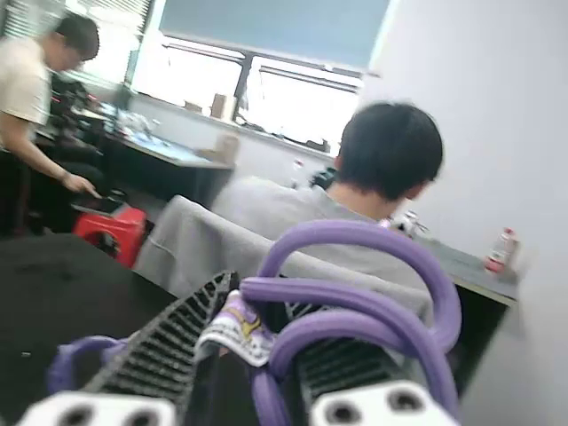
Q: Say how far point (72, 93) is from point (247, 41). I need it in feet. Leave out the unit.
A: 4.5
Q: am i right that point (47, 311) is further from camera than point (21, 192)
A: No
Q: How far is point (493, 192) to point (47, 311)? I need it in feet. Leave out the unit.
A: 6.5
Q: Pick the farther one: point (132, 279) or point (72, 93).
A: point (72, 93)
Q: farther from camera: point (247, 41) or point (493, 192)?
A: point (247, 41)
